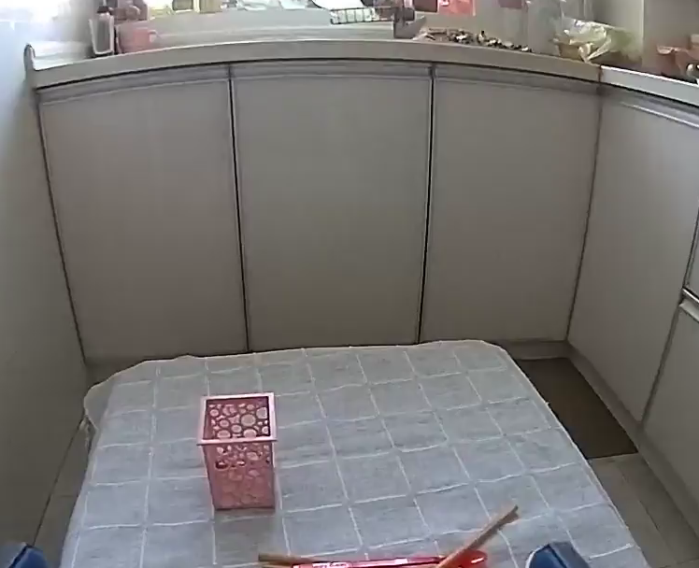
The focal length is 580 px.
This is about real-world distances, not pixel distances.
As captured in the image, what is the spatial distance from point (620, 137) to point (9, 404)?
4.142 feet

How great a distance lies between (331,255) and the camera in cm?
117.5

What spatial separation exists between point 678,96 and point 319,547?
0.953 metres

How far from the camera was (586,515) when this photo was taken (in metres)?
0.536

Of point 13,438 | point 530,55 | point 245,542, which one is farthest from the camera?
point 530,55

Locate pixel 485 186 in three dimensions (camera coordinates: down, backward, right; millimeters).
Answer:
(-210, -1172, 285)

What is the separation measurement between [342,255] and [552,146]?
0.514m

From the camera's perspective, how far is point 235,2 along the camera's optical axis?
1.439 m

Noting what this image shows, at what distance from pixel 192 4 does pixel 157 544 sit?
1.382 metres

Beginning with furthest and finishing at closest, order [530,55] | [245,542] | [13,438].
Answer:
[530,55] > [13,438] > [245,542]

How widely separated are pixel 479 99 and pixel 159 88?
2.012ft

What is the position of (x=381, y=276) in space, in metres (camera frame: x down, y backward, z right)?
(-0.016, -1.214, 0.068)

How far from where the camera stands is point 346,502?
0.553 m

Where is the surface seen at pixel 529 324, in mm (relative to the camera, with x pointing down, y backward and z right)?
(85, -1321, 430)

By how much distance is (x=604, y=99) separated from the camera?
1.135 meters

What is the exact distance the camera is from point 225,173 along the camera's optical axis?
1068 mm

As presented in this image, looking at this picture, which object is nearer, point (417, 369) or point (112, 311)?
point (417, 369)

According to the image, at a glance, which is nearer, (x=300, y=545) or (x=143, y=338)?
(x=300, y=545)

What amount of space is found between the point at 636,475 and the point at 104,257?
45.72 inches

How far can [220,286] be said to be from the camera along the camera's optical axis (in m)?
1.155

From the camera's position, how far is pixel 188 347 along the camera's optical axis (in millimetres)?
1191

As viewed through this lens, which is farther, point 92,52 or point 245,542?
point 92,52

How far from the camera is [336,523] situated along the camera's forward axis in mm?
522
